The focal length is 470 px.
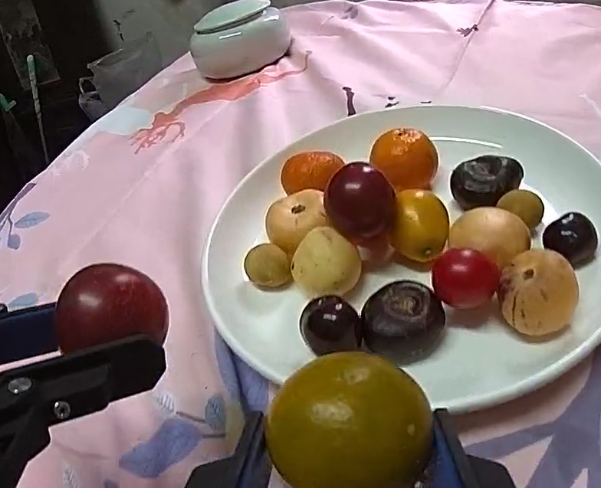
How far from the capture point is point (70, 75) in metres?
1.535

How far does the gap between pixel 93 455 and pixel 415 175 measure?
26.6cm

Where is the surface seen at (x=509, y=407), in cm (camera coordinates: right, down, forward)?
(9.7, 7.5, 19.5)

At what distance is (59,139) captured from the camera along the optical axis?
5.439ft

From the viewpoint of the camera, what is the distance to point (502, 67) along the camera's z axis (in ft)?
1.477

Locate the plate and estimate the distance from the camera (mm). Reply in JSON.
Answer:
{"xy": [598, 329], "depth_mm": 175}

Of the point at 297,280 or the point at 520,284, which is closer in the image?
the point at 520,284

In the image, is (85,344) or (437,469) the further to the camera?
(85,344)

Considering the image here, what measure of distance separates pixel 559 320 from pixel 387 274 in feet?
0.347

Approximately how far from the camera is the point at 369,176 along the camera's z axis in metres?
0.245

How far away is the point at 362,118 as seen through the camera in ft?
1.190

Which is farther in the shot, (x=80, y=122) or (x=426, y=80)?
(x=80, y=122)

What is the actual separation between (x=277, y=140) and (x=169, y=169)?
4.47 inches

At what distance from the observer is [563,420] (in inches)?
7.17

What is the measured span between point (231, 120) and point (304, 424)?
0.445 meters

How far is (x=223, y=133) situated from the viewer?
1.569 feet

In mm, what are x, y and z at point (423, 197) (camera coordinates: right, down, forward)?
(68, -27, 259)

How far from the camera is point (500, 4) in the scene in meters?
0.583

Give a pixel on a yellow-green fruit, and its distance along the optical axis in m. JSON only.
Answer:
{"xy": [349, 427], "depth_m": 0.092}
